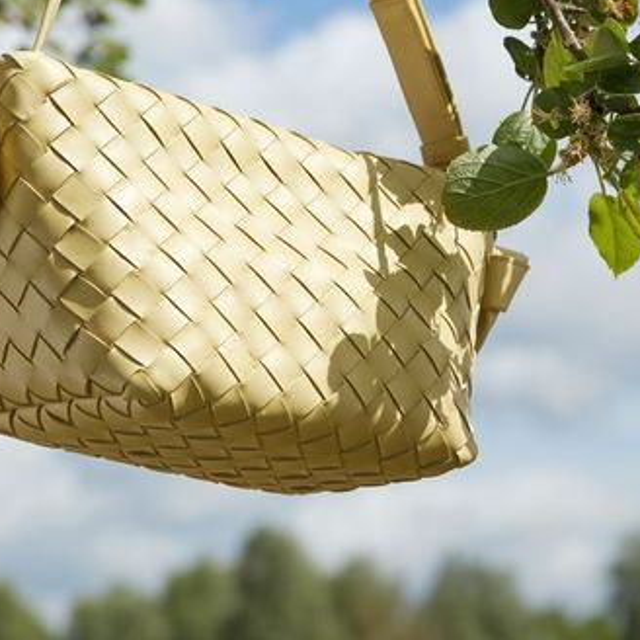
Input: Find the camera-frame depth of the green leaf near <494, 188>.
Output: 39.6 inches.
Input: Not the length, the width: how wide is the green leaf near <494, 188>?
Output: 1.4 inches.
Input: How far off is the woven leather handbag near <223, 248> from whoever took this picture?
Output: 39.7 inches.
